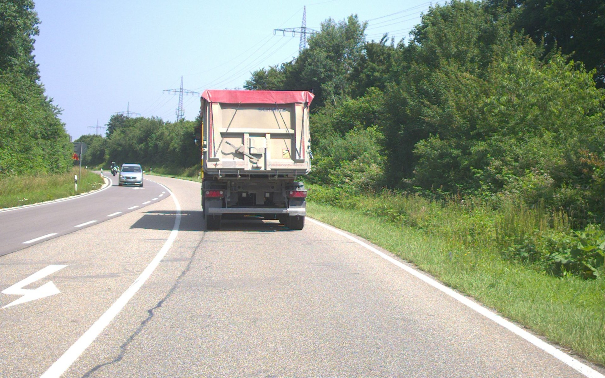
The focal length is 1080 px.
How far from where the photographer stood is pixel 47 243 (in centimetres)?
2036

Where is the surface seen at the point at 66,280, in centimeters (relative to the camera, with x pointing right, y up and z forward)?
(-310, -125, 1430)

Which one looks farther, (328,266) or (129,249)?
(129,249)

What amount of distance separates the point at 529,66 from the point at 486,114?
127 inches

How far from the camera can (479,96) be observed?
3905 centimetres

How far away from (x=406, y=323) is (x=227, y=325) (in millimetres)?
1796

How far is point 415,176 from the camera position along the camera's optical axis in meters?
41.0

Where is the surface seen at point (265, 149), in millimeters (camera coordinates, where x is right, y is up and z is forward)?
(-807, 810, 24857)

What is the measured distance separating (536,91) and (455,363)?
27.2 meters

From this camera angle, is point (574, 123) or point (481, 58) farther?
point (481, 58)

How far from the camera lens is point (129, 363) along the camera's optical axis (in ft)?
27.7

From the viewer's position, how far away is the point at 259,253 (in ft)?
62.7

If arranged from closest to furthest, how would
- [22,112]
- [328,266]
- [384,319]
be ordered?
[384,319], [328,266], [22,112]

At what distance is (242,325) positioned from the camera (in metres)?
10.5

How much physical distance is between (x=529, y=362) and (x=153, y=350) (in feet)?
10.2

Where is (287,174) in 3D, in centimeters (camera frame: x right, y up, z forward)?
(-30, 24, 2483)

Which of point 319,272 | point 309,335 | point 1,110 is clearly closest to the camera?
point 309,335

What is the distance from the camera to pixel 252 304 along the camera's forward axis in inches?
481

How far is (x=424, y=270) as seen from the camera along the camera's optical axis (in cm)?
1659

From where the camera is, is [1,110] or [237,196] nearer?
[237,196]

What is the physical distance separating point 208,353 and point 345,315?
2.64 m

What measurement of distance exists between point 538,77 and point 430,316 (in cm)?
2512

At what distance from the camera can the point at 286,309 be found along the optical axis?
11.8 m
